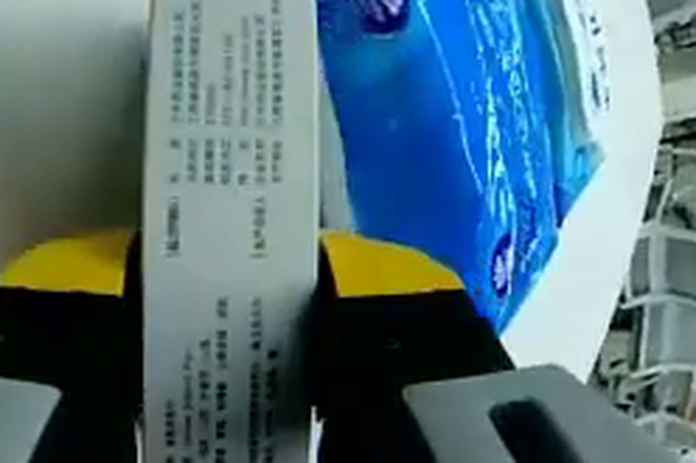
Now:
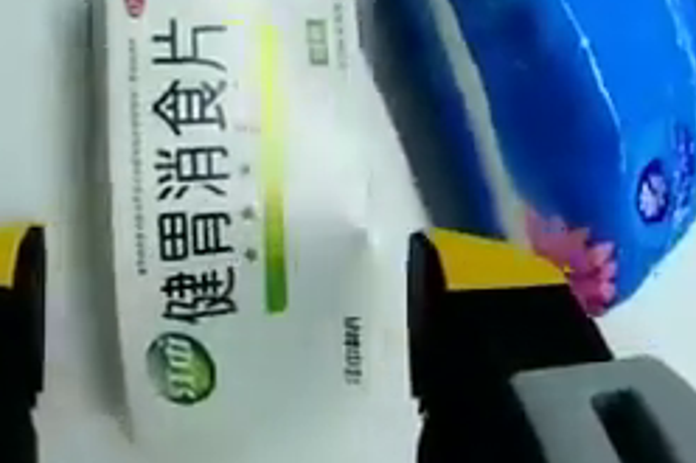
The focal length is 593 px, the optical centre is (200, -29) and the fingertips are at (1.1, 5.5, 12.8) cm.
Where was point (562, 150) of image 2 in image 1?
[426, 213]
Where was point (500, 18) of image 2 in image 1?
[380, 73]
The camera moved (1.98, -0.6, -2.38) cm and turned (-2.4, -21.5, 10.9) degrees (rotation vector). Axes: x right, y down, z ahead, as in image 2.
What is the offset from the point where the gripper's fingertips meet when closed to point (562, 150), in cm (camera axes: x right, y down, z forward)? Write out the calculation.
In image 1: (426, 213)
Lens distortion: too large to triangulate
Estimated depth: about 13.3 cm
Right of the camera: about 9.7 cm
Down from the camera: about 4.8 cm
From the fingertips = (right, down, depth) - fingertips = (9.7, 4.8, 13.3) - (1.1, 5.5, 12.8) = (8.6, -0.7, 0.5) cm
Between the fingers? no
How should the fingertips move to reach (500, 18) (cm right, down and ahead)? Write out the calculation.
In image 1: (380, 73)
Lens distortion: too large to triangulate
Estimated depth: about 14.4 cm
Right of the camera: about 8.0 cm
Down from the camera: about 1.3 cm
From the fingertips = (right, down, depth) - fingertips = (8.0, 1.3, 14.4) - (1.1, 5.5, 12.8) = (6.9, -4.2, 1.6) cm
Between the fingers? no
